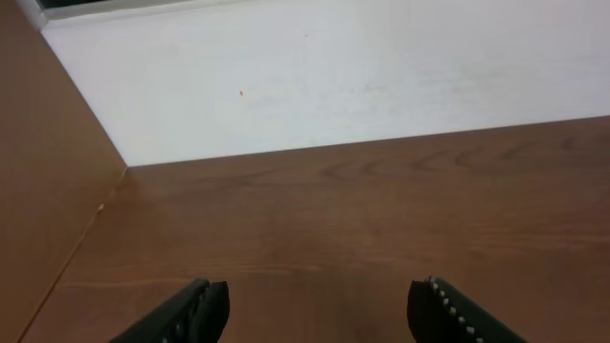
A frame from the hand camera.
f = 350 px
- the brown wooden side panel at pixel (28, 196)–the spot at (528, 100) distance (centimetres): 104.2
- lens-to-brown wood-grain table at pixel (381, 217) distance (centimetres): 67.2
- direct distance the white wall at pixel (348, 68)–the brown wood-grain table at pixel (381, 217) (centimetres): 31.9
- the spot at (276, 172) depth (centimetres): 82.1
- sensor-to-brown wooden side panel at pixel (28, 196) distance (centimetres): 64.8
